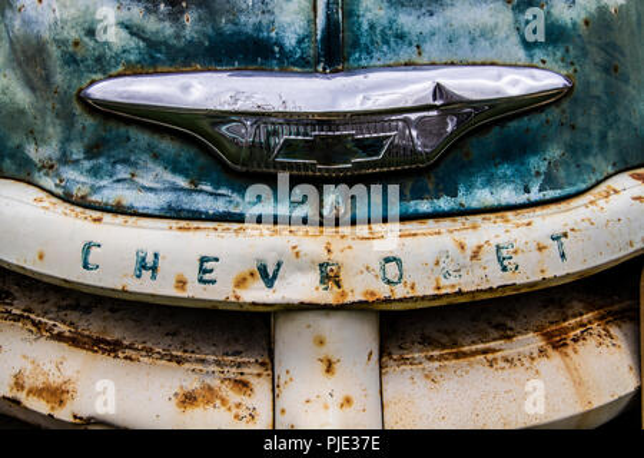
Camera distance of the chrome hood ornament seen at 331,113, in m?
1.083
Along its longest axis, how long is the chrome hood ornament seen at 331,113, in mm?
440
